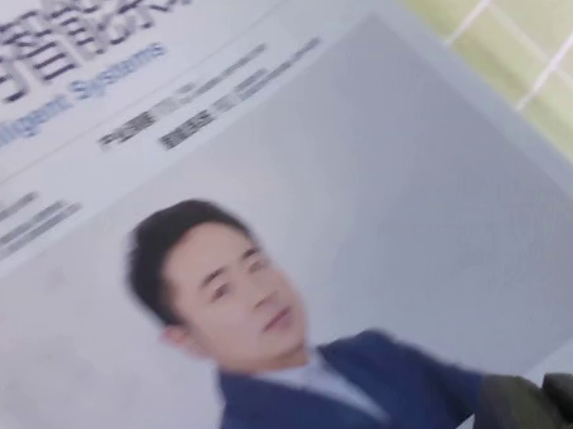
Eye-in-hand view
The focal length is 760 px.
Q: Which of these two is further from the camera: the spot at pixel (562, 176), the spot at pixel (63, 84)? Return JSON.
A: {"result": "spot at pixel (562, 176)"}
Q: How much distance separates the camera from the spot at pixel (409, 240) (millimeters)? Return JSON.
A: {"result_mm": 325}
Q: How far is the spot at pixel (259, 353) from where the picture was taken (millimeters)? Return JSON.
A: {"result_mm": 281}
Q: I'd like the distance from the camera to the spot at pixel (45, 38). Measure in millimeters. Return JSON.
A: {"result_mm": 292}
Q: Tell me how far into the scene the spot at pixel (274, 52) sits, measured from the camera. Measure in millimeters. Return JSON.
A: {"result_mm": 332}
